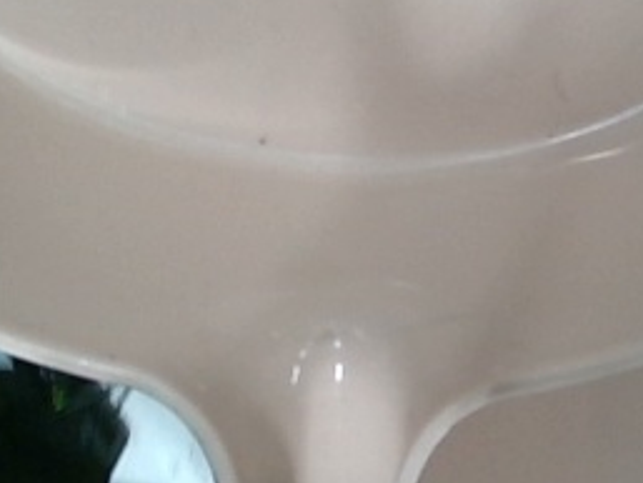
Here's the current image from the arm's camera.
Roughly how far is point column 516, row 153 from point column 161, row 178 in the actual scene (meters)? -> Straight line: 0.064 m.
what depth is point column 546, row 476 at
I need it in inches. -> Its depth is about 27.2 in.
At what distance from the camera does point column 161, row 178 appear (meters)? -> Point column 161, row 178 sits about 0.174 m away.
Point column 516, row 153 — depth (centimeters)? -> Its depth is about 17.6 cm.
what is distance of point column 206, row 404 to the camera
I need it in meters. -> Its depth is about 0.146 m.
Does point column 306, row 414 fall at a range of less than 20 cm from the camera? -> yep
